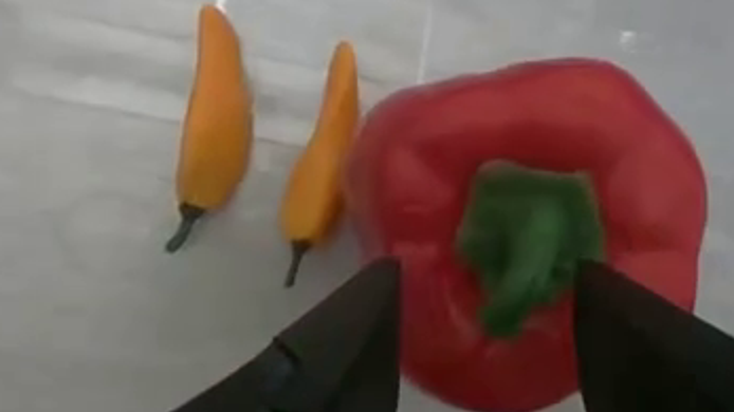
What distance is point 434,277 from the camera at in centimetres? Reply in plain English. Estimated at 13 centimetres.
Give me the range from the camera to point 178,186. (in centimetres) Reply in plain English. I'd estimate 19 centimetres.
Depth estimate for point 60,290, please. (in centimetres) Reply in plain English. Around 19 centimetres.
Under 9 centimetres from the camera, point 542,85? nope
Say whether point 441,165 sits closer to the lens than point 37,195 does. yep
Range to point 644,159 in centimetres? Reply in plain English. Point 644,159 sits about 13 centimetres away.
